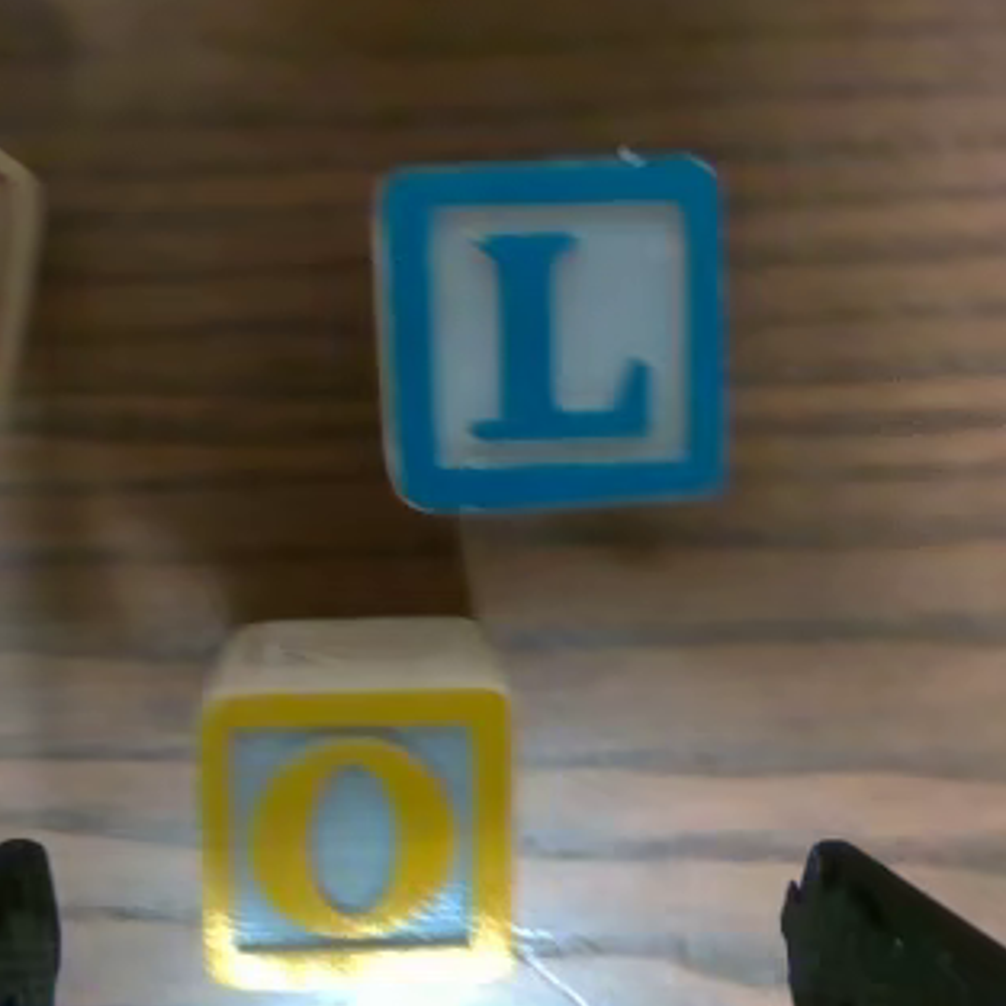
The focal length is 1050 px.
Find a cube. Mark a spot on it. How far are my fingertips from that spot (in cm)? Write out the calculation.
Where the fingertips would meet: at (406, 904), depth ≈ 9.5 cm
Cube: at (355, 715), depth ≈ 9.6 cm
Forward = object depth - fingertip depth = 9.6 - 9.5 = 0.1 cm
Right of the fingertips ≈ -0.5 cm
Down from the fingertips ≈ -1.7 cm
Distance = √(forward² + right² + down²) = √(0.1² + (-0.5)² + (-1.7)²) = 1.8 cm
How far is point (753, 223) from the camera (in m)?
0.123
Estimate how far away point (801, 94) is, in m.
0.121
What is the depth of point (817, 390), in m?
0.126
